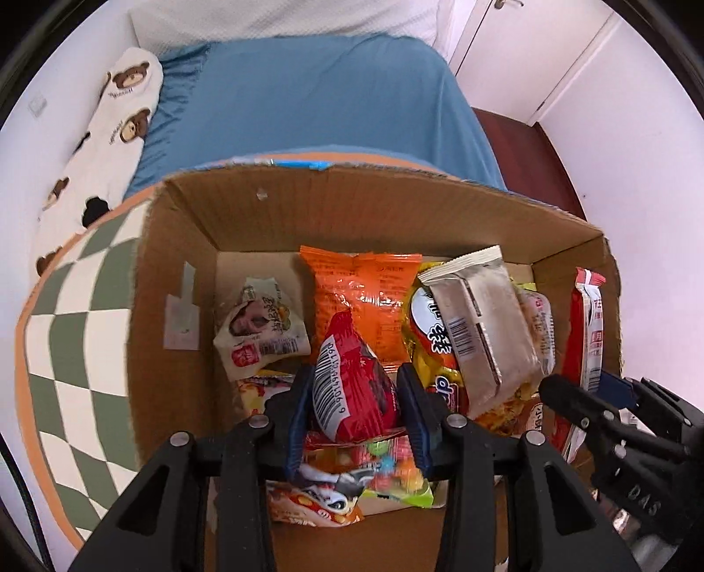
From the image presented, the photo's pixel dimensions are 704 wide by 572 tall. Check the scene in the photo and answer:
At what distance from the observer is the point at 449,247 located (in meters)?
0.203

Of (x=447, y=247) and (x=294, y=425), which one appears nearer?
(x=294, y=425)

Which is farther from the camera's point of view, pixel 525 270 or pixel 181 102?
pixel 181 102

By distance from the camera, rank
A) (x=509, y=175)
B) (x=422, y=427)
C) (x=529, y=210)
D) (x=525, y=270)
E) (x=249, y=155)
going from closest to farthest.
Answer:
1. (x=422, y=427)
2. (x=529, y=210)
3. (x=525, y=270)
4. (x=249, y=155)
5. (x=509, y=175)

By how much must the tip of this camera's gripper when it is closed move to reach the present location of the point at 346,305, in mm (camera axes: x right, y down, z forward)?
(-4, -30, 35)

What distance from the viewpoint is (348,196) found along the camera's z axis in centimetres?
13.3

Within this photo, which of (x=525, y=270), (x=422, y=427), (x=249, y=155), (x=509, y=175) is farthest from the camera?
(x=509, y=175)

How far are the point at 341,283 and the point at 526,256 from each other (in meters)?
0.191

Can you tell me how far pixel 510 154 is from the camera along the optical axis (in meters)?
1.334

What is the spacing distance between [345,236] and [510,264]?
18.1cm

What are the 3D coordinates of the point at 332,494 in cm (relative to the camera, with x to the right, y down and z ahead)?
(-1.3, 11.8, 13.1)

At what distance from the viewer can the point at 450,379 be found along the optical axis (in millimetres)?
179

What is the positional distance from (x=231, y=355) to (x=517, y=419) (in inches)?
9.46

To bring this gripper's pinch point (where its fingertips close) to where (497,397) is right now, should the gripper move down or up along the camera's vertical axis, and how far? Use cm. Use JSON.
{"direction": "down", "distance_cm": 3.4}

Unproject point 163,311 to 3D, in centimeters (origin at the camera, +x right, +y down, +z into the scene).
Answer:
(-9.8, 0.7, 11.5)

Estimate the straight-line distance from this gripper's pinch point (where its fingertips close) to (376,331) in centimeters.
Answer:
4.4

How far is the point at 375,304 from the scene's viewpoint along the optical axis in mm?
169

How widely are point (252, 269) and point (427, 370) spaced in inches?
5.92

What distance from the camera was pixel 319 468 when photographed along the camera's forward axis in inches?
5.31

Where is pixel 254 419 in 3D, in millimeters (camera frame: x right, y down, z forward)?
(-31, 38, 75)

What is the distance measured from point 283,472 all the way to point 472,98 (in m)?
2.027

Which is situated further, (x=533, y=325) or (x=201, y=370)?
(x=533, y=325)

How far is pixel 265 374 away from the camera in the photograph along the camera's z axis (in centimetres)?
16.3

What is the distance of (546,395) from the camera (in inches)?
4.53

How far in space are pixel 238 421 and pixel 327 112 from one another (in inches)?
32.24

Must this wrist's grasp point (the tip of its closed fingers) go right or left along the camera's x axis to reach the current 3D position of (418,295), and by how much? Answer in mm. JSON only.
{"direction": "right", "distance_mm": 48}

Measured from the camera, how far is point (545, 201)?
129.8 centimetres
